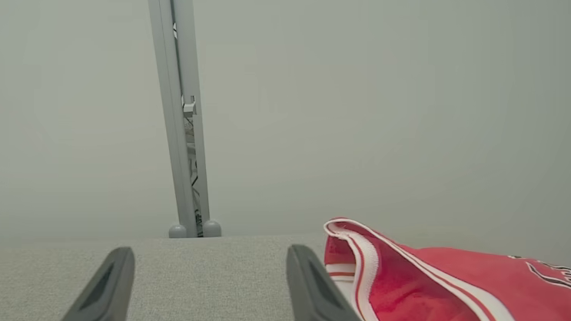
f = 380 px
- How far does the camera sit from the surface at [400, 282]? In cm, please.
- 29 centimetres
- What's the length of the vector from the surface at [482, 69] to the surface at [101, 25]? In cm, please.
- 67 centimetres
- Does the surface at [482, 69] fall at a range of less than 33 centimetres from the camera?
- No
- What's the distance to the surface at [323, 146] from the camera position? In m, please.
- 0.77 metres
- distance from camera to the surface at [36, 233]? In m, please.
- 0.73 metres
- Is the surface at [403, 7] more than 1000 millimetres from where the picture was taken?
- No
